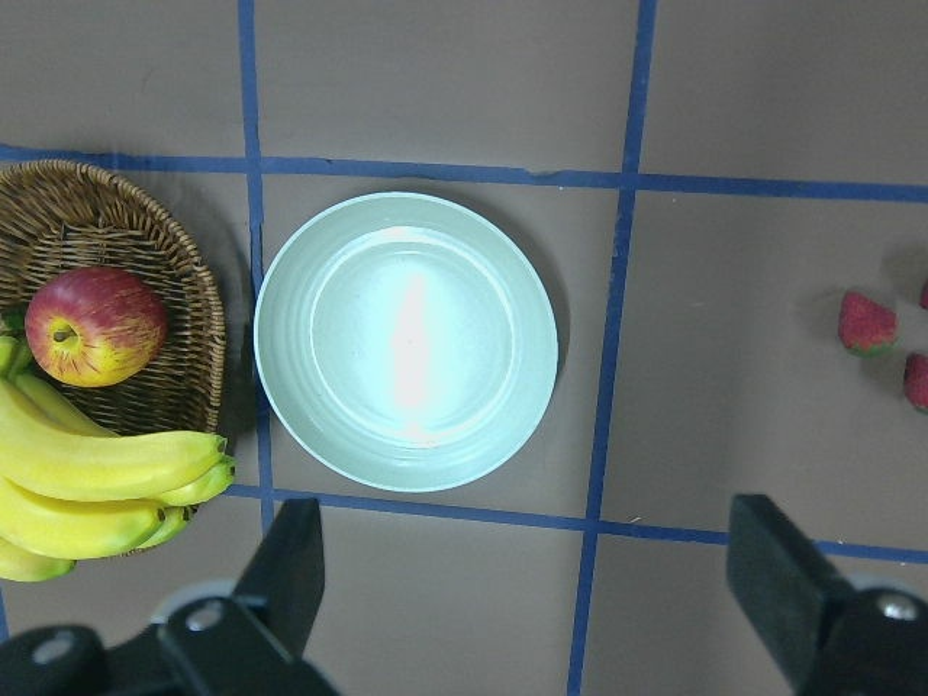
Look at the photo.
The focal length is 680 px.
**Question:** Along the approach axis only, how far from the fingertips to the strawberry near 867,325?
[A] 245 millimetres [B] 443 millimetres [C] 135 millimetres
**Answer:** [A]

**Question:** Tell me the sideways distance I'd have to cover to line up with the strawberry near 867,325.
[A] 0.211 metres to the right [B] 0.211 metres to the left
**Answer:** [A]

